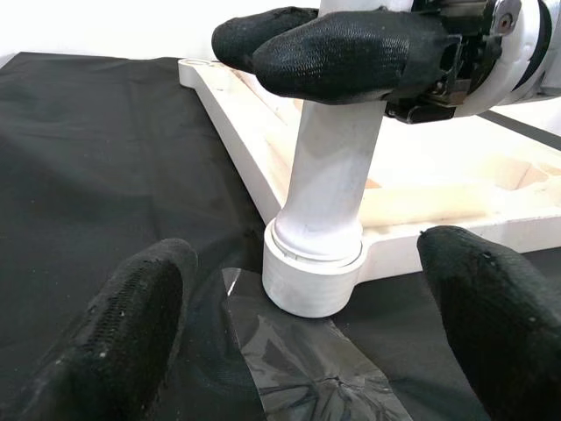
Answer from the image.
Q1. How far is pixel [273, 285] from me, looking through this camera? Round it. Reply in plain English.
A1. The camera sees pixel [273, 285] at a depth of 18 centimeters.

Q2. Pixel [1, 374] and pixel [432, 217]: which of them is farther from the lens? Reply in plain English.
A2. Comparing pixel [432, 217] and pixel [1, 374], the more distant object is pixel [432, 217].

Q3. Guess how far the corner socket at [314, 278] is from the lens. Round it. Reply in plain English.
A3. Seen from the camera, the corner socket at [314, 278] lies at a depth of 16 centimeters.

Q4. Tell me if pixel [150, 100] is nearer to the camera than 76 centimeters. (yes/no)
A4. yes

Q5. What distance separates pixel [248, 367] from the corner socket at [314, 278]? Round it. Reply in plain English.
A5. The estimated distance from the corner socket at [314, 278] to pixel [248, 367] is 5 centimeters.

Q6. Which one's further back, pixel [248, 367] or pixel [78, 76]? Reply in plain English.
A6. When pixel [248, 367] and pixel [78, 76] are compared by camera distance, the farther is pixel [78, 76].

